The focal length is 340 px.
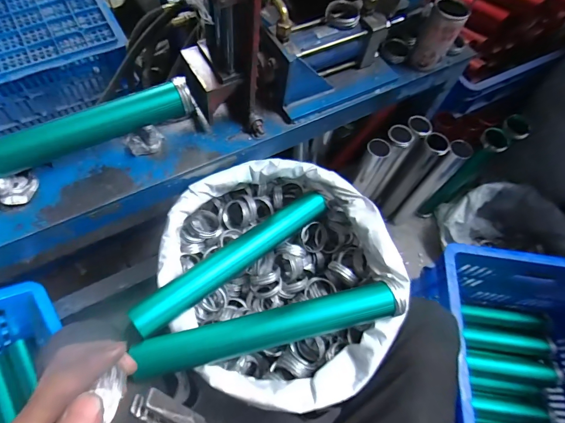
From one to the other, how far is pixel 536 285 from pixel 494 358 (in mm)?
241

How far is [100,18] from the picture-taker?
85.2 centimetres

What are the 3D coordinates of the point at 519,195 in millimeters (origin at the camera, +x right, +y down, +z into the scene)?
(638, -40, 971)

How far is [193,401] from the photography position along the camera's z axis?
2.369ft

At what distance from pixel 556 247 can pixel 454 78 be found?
53.0 cm

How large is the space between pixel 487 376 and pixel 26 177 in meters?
1.048

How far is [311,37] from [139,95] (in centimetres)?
30.3

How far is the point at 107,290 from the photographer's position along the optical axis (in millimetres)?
766

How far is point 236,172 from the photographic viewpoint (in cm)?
59.0

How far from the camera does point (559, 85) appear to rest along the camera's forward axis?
91.3 cm

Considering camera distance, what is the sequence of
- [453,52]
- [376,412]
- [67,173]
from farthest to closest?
[453,52], [67,173], [376,412]

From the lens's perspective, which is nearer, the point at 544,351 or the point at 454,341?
the point at 454,341

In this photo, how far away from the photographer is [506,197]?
0.993 meters

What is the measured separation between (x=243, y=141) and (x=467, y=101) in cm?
60.3

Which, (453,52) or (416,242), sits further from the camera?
(416,242)

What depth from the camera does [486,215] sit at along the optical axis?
1051 millimetres

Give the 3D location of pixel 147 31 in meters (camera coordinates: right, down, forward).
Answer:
(-0.280, -0.371, 0.707)

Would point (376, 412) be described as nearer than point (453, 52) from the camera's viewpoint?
Yes

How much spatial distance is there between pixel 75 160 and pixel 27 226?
4.84 inches

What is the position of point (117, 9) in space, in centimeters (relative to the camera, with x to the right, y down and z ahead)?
(-55.3, -67.1, 113.8)

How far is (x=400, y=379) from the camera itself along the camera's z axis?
0.471 m

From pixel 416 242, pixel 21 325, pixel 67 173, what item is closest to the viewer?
pixel 67 173

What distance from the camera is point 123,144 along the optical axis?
0.548 meters
